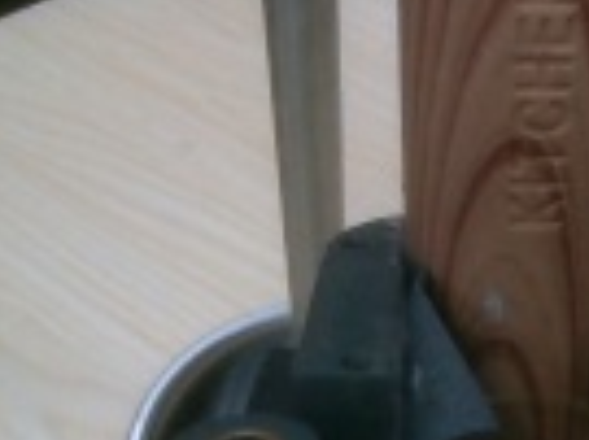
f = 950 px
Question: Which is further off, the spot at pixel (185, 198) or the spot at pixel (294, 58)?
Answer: The spot at pixel (185, 198)

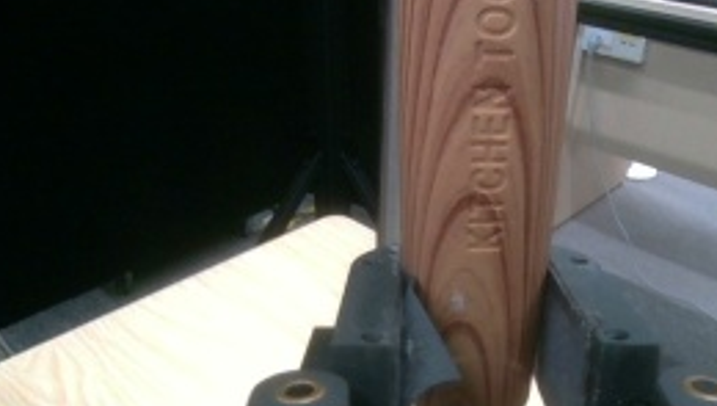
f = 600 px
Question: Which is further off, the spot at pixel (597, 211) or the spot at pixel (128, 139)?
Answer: The spot at pixel (597, 211)

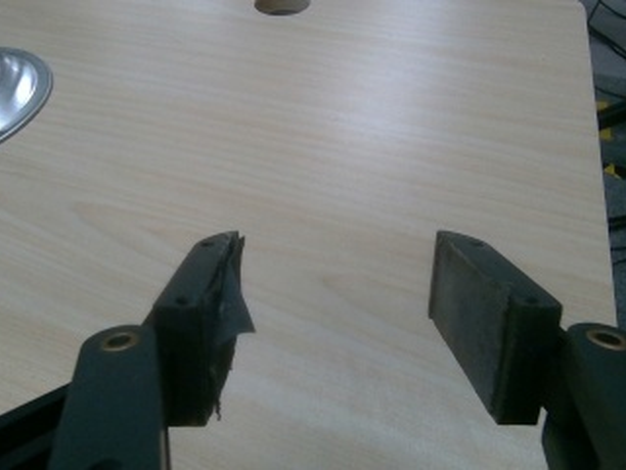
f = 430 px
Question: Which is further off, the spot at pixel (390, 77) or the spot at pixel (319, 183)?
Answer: The spot at pixel (390, 77)

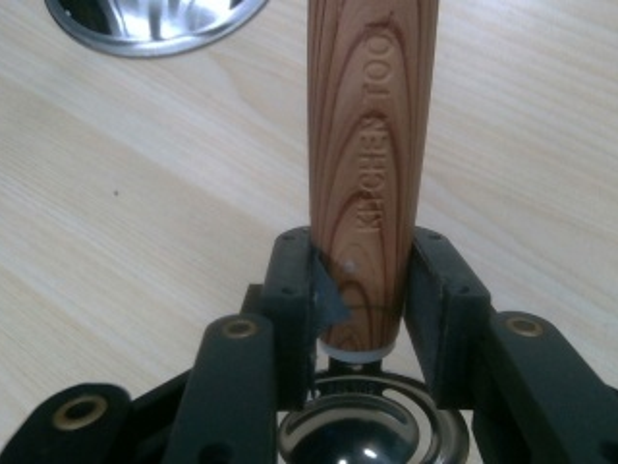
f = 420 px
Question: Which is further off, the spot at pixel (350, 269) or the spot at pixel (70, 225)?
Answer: The spot at pixel (70, 225)

